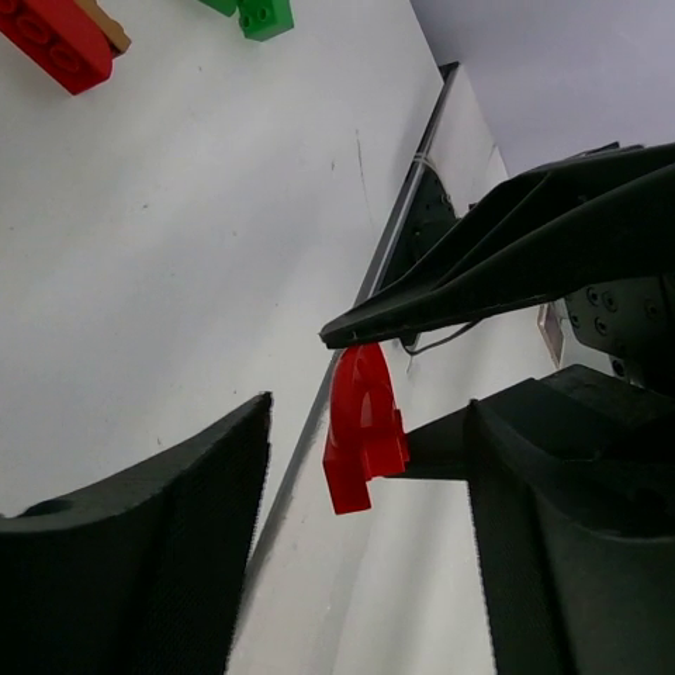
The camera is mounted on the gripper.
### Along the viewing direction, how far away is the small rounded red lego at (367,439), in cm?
14.6 centimeters

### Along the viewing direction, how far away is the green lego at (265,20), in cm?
37.3 centimeters

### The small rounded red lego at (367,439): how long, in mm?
35 millimeters

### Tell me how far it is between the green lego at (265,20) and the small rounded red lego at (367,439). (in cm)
34.3 centimeters

